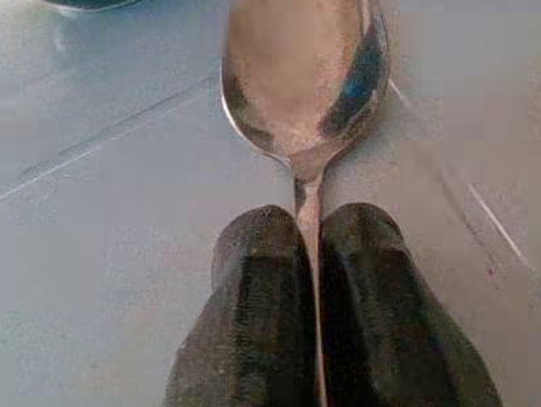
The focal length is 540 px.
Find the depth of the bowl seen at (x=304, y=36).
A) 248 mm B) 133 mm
B) 133 mm
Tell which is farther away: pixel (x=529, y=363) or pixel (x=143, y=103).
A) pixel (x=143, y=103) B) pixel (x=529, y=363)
A) pixel (x=143, y=103)
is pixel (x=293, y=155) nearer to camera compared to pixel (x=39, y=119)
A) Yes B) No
A) Yes
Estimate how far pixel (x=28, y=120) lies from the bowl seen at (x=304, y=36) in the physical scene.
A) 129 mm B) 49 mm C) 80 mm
C) 80 mm
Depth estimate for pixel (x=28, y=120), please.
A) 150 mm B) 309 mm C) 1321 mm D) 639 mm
A) 150 mm
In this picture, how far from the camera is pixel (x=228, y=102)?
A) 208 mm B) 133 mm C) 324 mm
B) 133 mm
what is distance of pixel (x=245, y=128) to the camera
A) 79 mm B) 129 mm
B) 129 mm
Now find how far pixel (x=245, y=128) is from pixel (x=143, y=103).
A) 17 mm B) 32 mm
B) 32 mm
